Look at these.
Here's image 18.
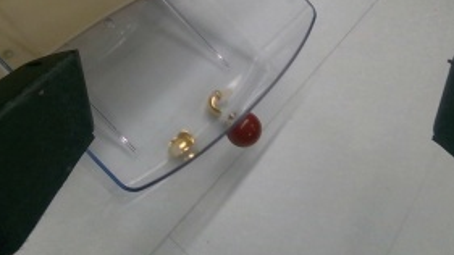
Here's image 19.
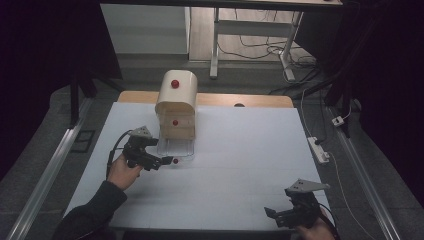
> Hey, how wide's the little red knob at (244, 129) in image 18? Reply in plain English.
The little red knob at (244, 129) in image 18 is approximately 1.6 centimetres in width.
